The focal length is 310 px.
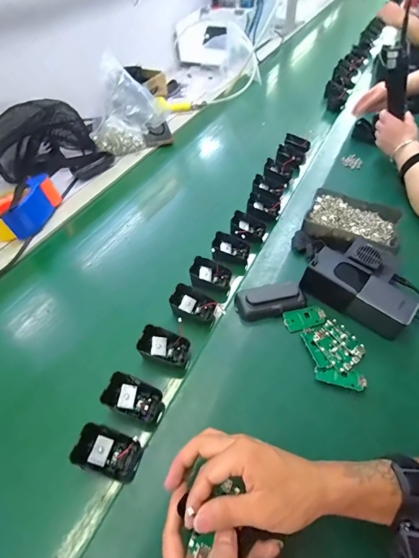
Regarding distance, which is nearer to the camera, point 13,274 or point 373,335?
point 373,335

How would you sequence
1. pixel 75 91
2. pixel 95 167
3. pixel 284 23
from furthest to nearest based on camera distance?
pixel 284 23, pixel 75 91, pixel 95 167

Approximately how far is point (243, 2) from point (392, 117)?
0.97 metres

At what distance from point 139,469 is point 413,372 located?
1.251ft

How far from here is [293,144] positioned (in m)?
0.79

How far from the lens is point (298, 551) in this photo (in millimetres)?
317

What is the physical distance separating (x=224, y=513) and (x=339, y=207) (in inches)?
21.33

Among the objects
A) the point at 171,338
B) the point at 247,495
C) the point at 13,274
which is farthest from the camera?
the point at 13,274

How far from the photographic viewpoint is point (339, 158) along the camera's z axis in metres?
0.77

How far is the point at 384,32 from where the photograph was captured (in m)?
1.38

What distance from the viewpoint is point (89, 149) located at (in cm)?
84.6

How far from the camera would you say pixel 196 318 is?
48.1 cm

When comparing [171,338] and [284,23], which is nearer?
[171,338]

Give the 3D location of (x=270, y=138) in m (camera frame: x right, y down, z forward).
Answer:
(0.163, -0.375, 0.838)

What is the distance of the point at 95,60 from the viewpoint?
42.33 inches

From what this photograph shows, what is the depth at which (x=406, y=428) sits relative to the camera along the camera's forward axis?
1.247 feet

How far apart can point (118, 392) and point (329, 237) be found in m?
0.44

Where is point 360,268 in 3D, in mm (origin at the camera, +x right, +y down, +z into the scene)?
(232, -17, 481)

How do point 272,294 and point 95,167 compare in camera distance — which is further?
point 95,167

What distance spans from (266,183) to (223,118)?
433mm

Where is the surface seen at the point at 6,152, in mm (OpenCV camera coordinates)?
(-471, -293, 730)

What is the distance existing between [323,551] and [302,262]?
1.259 ft

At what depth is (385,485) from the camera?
0.920 feet
